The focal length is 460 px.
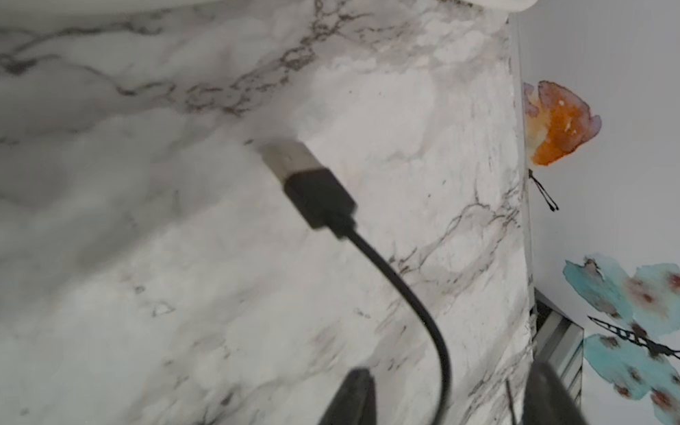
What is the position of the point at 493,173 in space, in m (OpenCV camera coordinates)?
(0.075, -0.017, 0.212)

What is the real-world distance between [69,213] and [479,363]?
21.6 cm

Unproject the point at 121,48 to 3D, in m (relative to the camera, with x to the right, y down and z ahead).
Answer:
(-0.044, -0.032, 0.103)

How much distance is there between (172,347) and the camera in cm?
13.5

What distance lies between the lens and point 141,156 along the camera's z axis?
0.371 feet

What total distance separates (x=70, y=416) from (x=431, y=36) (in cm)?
13.7

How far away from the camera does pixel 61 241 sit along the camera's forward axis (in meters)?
0.110

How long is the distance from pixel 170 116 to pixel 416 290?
0.397ft

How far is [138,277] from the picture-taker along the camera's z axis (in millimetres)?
123

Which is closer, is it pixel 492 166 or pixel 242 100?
pixel 242 100

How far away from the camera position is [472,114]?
0.611 feet

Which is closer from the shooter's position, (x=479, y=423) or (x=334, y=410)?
(x=334, y=410)

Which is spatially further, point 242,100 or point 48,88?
point 242,100

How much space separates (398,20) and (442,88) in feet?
0.114

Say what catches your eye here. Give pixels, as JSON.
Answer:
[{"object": "loose black cable", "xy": [417, 316]}]

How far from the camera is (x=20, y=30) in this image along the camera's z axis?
3.65 inches

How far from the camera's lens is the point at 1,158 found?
0.099 m

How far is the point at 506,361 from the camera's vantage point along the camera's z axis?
0.287m
